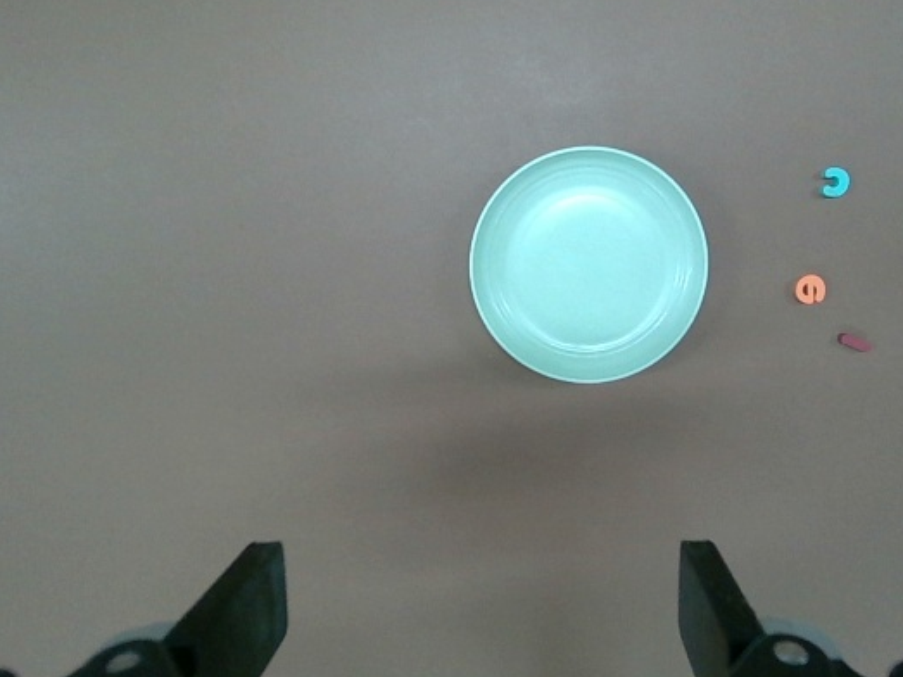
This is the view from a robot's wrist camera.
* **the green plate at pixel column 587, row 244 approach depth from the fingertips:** 41.7 centimeters
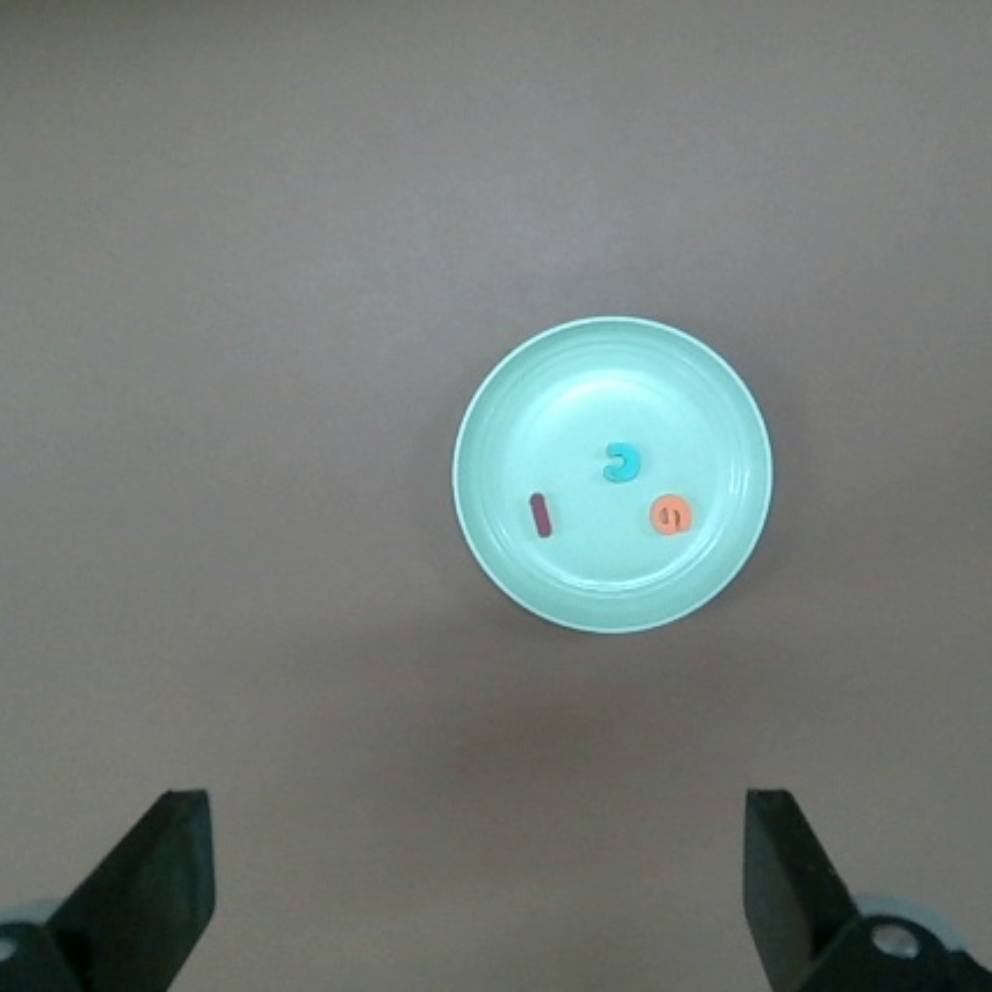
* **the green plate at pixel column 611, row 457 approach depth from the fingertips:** 41.8 centimeters
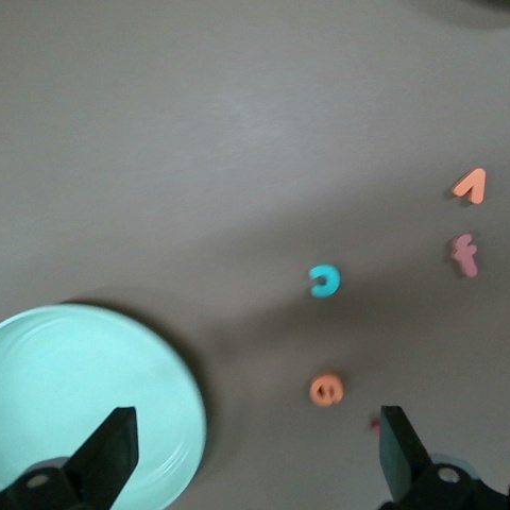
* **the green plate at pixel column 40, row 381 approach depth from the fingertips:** 17.0 centimeters
